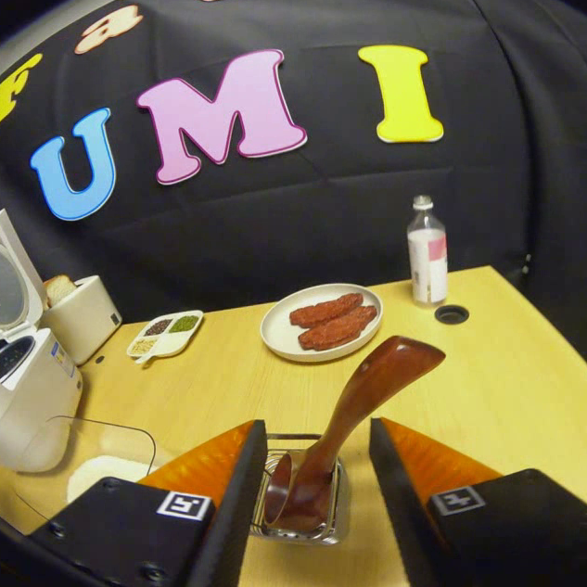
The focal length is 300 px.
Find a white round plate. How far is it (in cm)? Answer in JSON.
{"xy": [277, 329], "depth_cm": 49.1}
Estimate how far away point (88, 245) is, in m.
0.648
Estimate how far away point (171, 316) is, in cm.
61.9
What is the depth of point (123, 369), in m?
0.471
